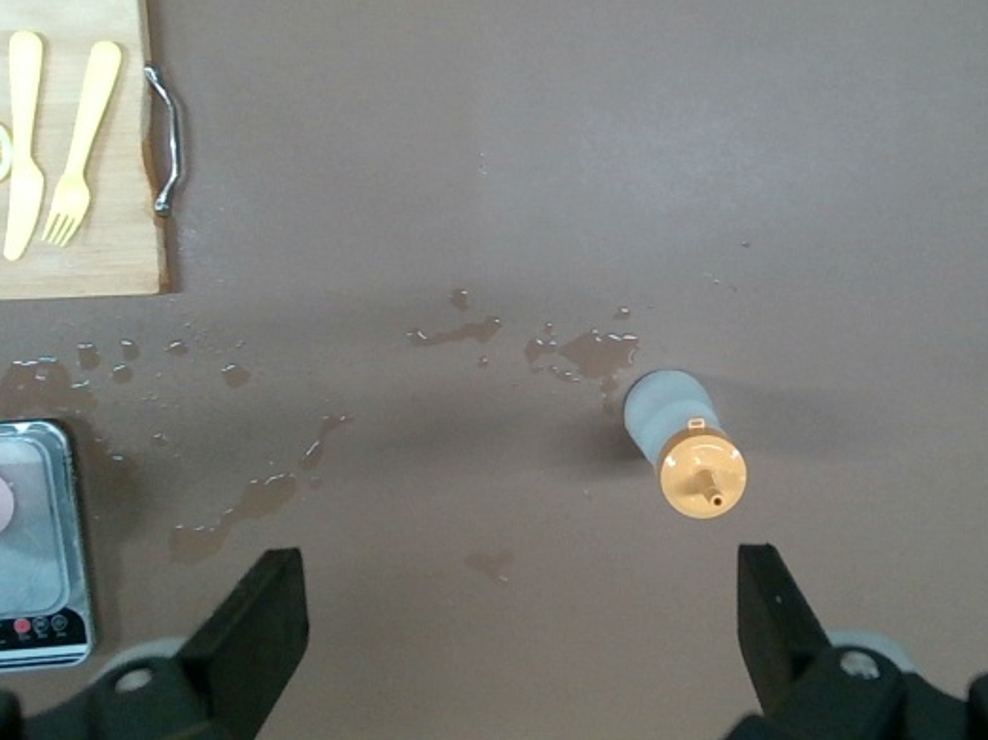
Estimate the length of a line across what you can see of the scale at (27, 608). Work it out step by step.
Actual size: about 20.6 cm
Edge pixels: (27, 422), (27, 669)
Apparent size = 669 - 422 = 247 px
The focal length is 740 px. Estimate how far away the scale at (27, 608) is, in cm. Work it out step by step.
Distance = focal length * actual size / apparent size = 740 * 20.6 / 247 = 61.7 cm
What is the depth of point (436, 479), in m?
0.607
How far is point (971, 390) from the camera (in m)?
0.609
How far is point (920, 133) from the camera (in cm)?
58.9
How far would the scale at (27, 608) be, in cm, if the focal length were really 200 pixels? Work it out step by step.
Distance = focal length * actual size / apparent size = 200 * 20.6 / 247 = 16.7 cm
